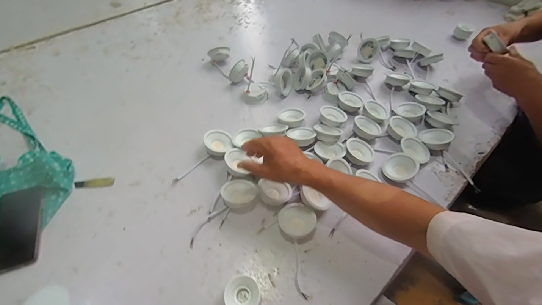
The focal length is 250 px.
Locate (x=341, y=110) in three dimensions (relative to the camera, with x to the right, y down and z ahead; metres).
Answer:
(0.187, -0.112, 0.667)

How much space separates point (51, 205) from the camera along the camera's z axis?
0.516 meters

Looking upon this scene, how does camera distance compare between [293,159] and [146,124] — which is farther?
[146,124]

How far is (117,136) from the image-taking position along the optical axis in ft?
2.089

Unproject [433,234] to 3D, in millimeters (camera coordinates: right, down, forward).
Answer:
(218, 110, 336)

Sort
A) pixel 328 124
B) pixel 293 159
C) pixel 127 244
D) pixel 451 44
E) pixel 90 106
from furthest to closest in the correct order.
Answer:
pixel 451 44
pixel 90 106
pixel 328 124
pixel 127 244
pixel 293 159

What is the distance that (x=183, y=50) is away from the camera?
83.5cm

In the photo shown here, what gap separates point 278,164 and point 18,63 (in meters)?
0.916

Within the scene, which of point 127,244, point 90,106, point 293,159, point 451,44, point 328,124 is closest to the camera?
point 293,159

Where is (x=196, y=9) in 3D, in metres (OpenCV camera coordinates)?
(-0.302, -0.575, 1.009)

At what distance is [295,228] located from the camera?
0.481 metres

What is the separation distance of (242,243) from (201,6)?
0.974 metres

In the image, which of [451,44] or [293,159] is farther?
[451,44]

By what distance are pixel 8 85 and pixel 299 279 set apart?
0.946m

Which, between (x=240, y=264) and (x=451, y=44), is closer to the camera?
(x=240, y=264)

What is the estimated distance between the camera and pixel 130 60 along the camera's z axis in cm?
81.6

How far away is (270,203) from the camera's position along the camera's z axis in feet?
1.671

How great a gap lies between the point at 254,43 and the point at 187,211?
63.2cm

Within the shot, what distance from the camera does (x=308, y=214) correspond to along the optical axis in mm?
491

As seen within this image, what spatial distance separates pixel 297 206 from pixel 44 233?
49.6 centimetres

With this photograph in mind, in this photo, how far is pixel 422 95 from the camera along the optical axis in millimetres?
705

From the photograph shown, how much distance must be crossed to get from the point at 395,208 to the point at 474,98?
590mm

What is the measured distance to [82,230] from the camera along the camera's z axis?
49.5cm
